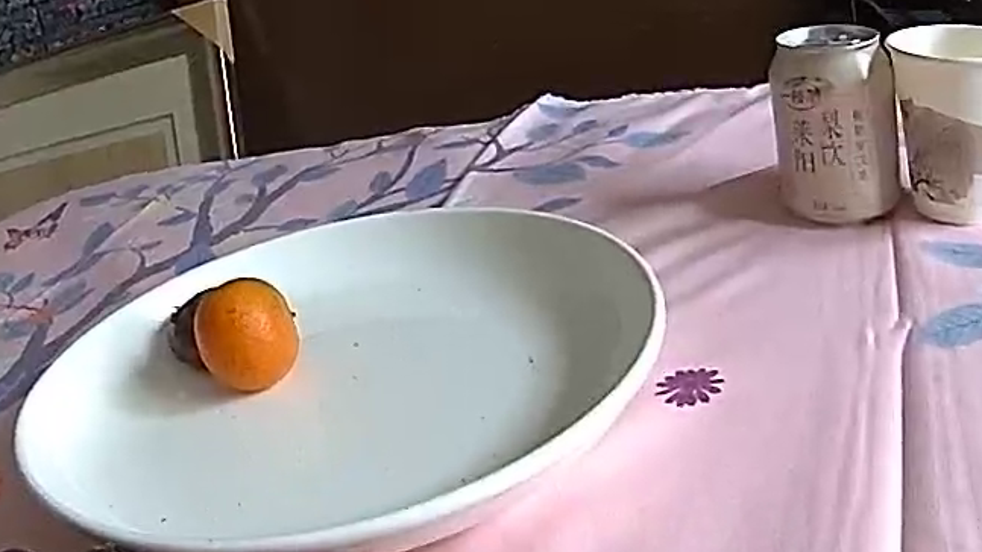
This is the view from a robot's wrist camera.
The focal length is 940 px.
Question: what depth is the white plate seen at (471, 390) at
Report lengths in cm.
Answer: 36.0 cm

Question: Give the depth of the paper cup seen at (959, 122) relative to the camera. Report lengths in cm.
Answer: 34.8 cm

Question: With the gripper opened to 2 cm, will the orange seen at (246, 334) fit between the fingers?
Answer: No

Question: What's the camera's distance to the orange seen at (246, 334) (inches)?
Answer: 14.9 in

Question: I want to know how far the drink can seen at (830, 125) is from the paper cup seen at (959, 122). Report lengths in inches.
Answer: 2.5 in

